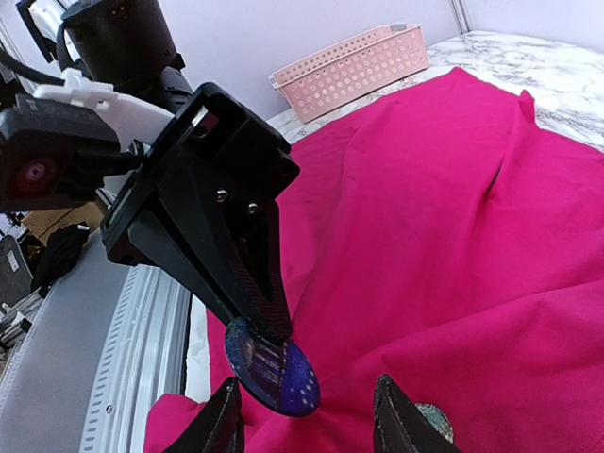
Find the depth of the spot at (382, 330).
18.8 centimeters
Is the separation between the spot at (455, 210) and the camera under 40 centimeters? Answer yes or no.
Yes
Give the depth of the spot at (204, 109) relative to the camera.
13.2 centimeters
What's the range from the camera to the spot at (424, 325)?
17.8 centimeters
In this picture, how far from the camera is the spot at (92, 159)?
9.2 centimeters
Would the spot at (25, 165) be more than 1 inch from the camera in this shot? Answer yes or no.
Yes
